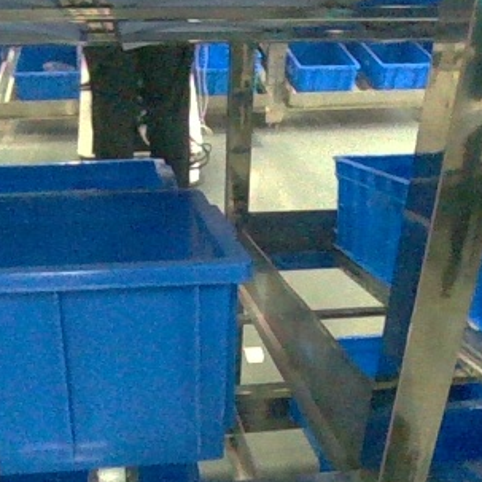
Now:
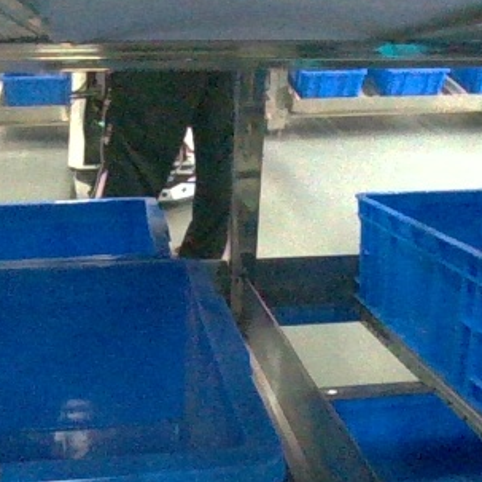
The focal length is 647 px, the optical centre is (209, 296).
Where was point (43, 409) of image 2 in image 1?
hidden
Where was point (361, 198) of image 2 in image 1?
[338, 159]
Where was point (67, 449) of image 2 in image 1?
hidden
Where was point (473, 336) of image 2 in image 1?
hidden
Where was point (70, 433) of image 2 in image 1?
hidden
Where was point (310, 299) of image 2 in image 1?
[295, 248]
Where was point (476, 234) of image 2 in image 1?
hidden
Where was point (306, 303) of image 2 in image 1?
[291, 251]
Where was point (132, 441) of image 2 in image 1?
hidden
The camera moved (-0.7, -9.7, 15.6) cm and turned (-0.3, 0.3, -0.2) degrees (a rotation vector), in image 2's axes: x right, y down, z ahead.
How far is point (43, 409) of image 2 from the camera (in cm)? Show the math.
Match in image 1: hidden, so can't triangulate
Estimated depth ≈ 61.9 cm
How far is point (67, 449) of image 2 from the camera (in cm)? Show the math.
Match in image 1: hidden, so can't triangulate
Estimated depth ≈ 60.9 cm
